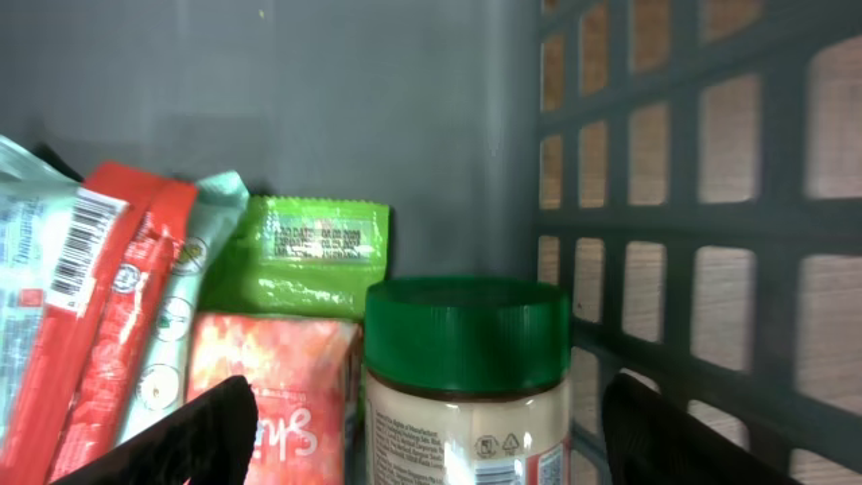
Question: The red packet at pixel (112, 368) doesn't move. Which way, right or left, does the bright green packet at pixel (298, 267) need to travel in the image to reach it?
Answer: Left.

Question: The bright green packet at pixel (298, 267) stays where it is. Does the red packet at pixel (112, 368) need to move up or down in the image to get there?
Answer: Up.

